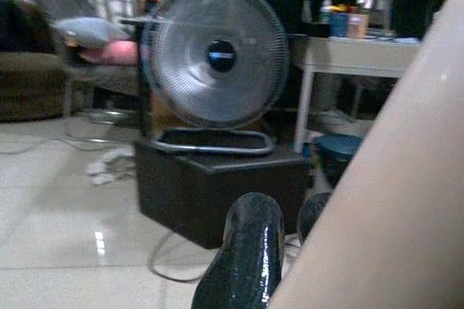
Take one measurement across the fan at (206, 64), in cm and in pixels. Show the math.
Actual size ≈ 41.8 cm
Edges: (143, 62), (287, 67)
Apparent size = √((287 - 143)² + (67 - 62)²) = 144 px
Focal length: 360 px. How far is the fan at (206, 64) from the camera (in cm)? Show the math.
Depth = focal length × actual size / apparent size = 360 × 41.8 / 144 = 104.5 cm
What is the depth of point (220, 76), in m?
1.058
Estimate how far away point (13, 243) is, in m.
1.076
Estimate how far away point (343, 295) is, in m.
0.066
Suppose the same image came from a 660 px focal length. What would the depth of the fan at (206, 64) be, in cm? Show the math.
Depth = focal length × actual size / apparent size = 660 × 41.8 / 144 = 191.6 cm
